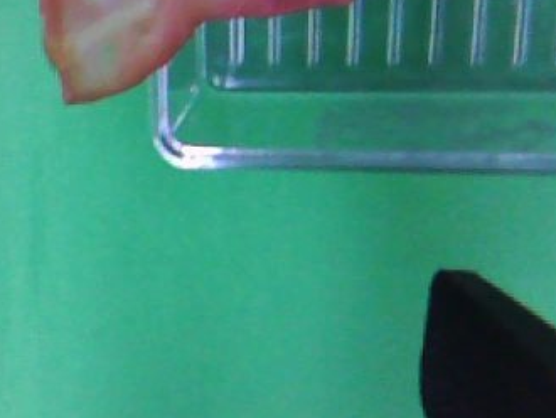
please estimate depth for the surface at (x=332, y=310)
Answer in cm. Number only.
26.5

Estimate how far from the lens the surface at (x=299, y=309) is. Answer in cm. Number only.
26.5

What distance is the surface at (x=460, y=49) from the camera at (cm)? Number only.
23.6

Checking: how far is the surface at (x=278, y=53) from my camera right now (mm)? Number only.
237

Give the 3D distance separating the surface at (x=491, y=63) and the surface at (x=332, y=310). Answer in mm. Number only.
87

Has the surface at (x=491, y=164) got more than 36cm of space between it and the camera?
No.

